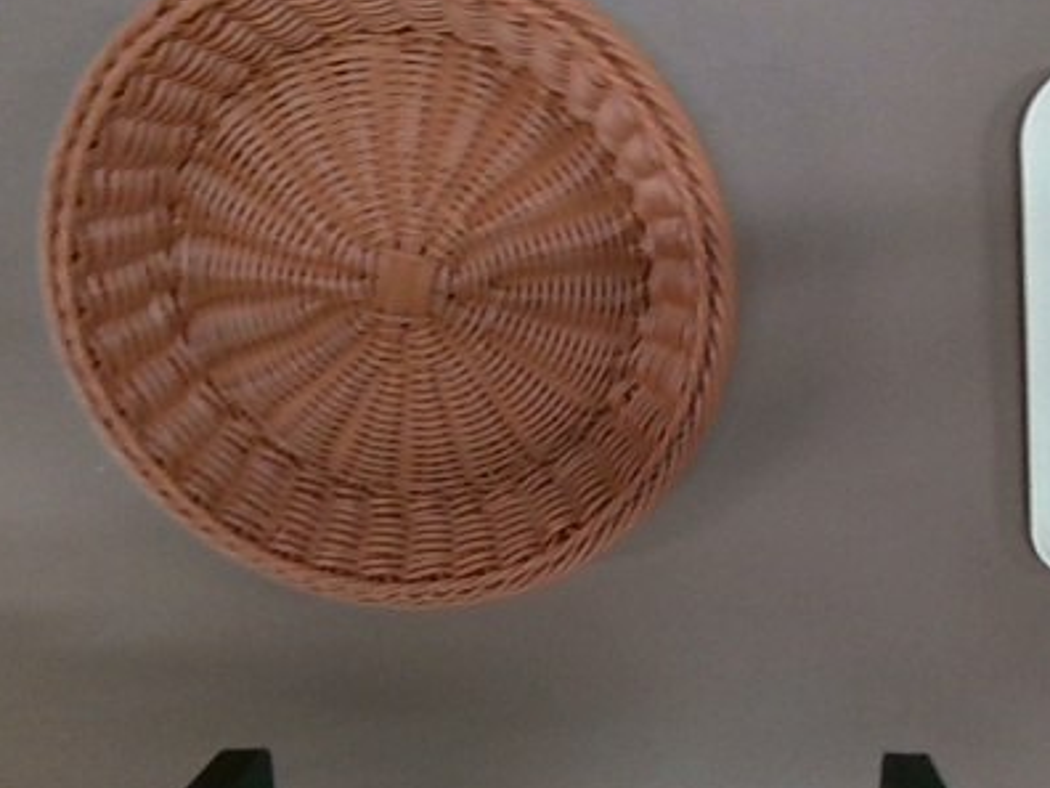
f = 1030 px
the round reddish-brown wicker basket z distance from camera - 47.0 centimetres
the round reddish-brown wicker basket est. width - 28.7 centimetres
